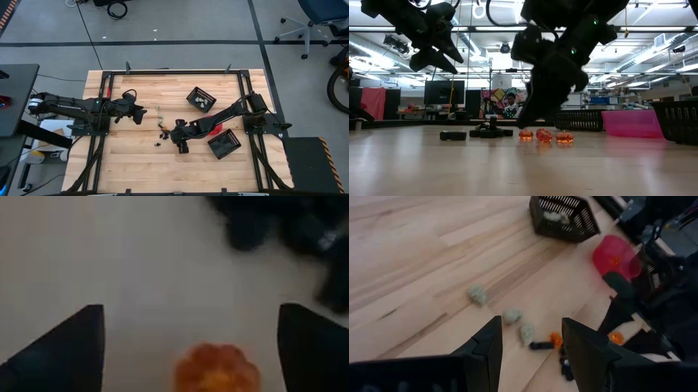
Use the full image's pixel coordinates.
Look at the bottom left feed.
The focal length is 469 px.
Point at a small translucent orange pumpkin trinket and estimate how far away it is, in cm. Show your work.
Location: (218, 386)
Opposite edges: (173, 388), (260, 388)
Size in pixels = 260 - 173 = 87 px
True size ≈ 2.3 cm
Distance from the camera = focal length · true size / size in pixels = 469 · 2.3 / 87 = 12.4 cm
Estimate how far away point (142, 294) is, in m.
0.13
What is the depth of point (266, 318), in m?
0.13
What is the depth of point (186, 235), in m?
0.14
